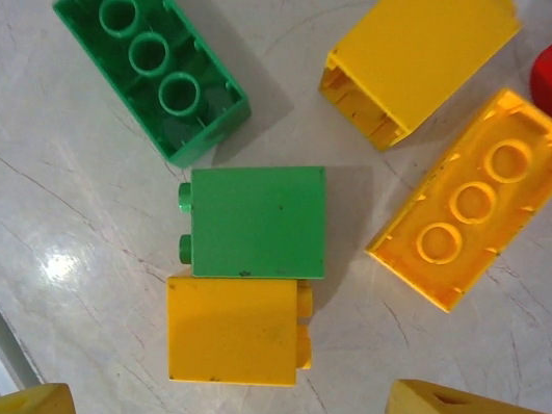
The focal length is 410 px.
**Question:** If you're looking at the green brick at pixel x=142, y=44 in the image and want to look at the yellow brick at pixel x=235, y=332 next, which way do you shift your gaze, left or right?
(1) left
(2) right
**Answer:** (2) right

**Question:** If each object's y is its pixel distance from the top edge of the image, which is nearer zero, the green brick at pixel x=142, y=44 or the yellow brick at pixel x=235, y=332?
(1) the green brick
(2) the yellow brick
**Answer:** (1) the green brick

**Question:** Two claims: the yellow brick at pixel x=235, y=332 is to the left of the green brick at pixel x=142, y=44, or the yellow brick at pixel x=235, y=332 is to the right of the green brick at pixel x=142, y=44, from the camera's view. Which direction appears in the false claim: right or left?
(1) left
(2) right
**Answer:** (1) left

